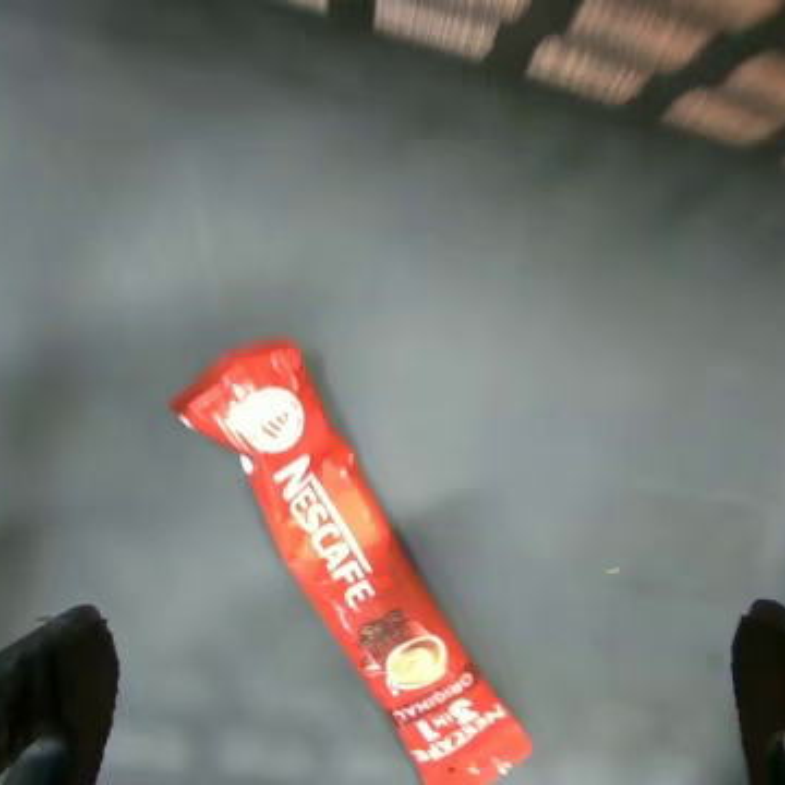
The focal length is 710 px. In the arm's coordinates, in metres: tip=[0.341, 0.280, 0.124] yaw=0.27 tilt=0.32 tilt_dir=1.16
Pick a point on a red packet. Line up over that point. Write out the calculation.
Red packet: pixel (249, 404)
Going straight down, the gripper lands at: (347, 439)
Error right in the image ≈ -0.025 m
Error up in the image ≈ 0.012 m
Image right, in the arm's axes = (cos(yaw), sin(yaw)) = (cos(0.27), sin(0.27)) = (0.964, 0.267)
Image up, in the arm's axes = (-sin(yaw), cos(yaw)) = (-0.267, 0.964)
Move = error right × image right + error up × image up = -0.025 × (0.964, 0.267) + 0.012 × (-0.267, 0.964) = (-0.027, 0.005) m
Goal = tip + move = (0.341, 0.280) + (-0.027, 0.005) = (0.314, 0.285) m
Length of the move = √((-0.027)² + 0.005²) = 0.027 m
Lined up before the move (within 0.02 m)? 0.027 ≥ 0.02, so no
